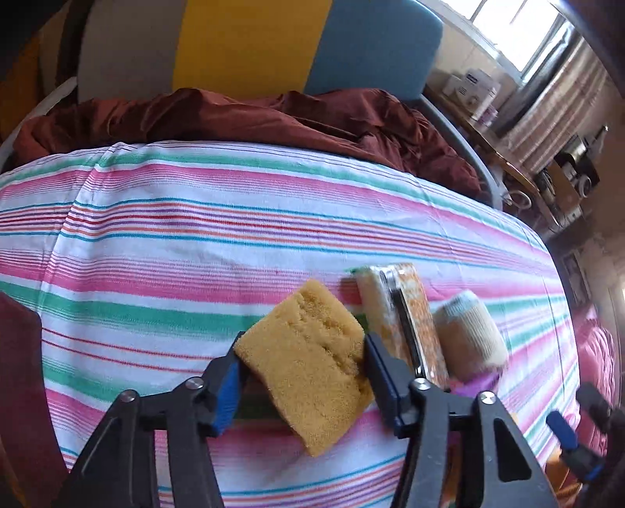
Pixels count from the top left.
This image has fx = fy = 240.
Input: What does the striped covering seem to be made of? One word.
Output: Fabric
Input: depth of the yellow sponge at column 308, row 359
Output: 9.9cm.
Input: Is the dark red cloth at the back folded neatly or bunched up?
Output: Bunched up
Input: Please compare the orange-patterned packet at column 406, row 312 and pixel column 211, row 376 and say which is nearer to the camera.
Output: Pixel column 211, row 376.
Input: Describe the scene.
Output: A black gripper reaches over a surface covered in a striped pink, green, blue and white cloth, with a yellowish-brown square between its fingers. A clear-looking packet with orange contents and a rolled-up knitted item lie nearby. Behind them are a rumpled dark red cloth, a grey, yellow and blue panel, and a bright window with a curtain.
